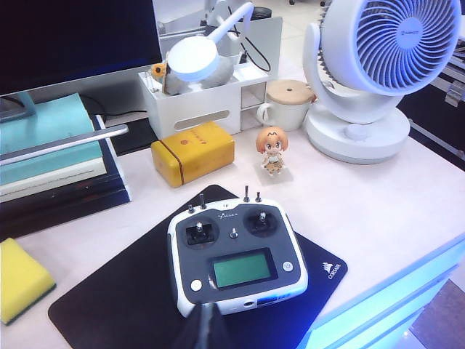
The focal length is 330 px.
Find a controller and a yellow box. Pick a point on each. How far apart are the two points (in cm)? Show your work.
Controller: pixel (236, 258), depth ≈ 42.8 cm
Yellow box: pixel (197, 150), depth ≈ 58.5 cm
Gap in the image plane ≈ 16.7 cm
Depth gap = 58.5 - 42.8 = 15.7 cm
Total distance = √(gap in the image plane² + depth gap²) = √(16.7² + 15.7²) = 22.9 cm
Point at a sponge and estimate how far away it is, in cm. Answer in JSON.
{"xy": [26, 280], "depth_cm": 42.4}
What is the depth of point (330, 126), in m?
0.66
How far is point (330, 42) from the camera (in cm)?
54.7
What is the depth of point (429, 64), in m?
0.55
